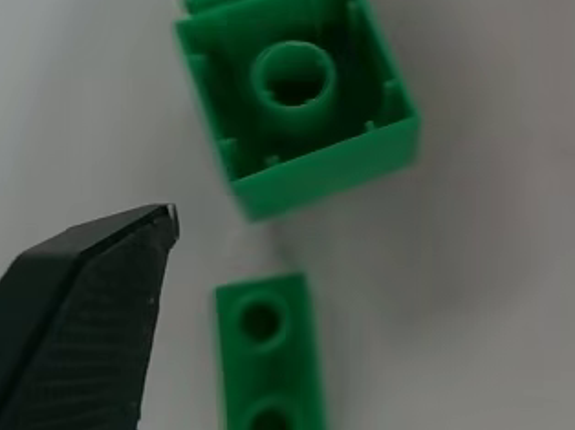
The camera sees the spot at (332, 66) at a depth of 126 millimetres.
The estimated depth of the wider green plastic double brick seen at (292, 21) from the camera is 132 millimetres.
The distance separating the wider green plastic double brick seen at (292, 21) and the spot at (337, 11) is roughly 9 millimetres.
